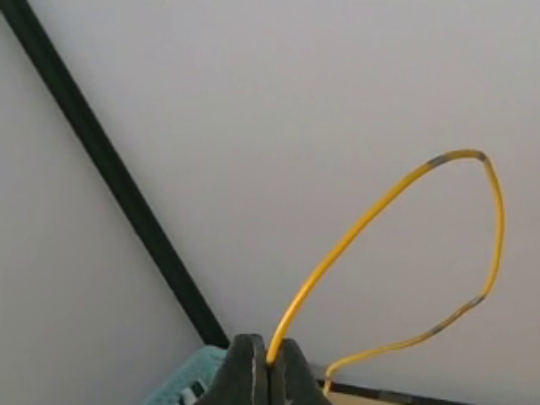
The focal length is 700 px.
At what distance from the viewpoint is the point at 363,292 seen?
92.3cm

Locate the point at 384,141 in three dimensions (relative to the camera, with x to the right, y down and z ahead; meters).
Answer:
(0.121, -0.063, 0.741)

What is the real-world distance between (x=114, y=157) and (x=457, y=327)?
1.945 feet

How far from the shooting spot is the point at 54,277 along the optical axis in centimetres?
106.2

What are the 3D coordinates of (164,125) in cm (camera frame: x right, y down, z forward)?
(-14.5, -10.5, 98.5)

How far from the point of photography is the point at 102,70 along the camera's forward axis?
1.004 m

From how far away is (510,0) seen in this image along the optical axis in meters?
0.570

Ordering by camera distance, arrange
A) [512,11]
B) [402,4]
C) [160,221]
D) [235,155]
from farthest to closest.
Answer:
[160,221] > [235,155] > [402,4] > [512,11]

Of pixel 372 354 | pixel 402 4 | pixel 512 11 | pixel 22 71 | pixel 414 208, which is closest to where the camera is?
pixel 512 11

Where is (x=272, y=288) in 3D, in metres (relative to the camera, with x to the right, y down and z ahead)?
(0.005, 0.132, 1.058)

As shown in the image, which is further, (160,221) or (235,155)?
(160,221)

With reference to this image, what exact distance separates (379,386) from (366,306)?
0.171 metres

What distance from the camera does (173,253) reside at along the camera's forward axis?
1192 mm

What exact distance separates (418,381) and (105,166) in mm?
582

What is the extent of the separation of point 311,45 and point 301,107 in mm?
84

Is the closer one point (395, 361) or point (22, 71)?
point (395, 361)

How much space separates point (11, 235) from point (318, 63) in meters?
0.542

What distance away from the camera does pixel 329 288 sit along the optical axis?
3.166ft

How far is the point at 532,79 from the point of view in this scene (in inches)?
23.43

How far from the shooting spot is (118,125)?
1.065 metres

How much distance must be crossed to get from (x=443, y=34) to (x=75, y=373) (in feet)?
2.511

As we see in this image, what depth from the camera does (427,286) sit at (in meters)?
0.836

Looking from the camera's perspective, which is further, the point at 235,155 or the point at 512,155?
the point at 235,155
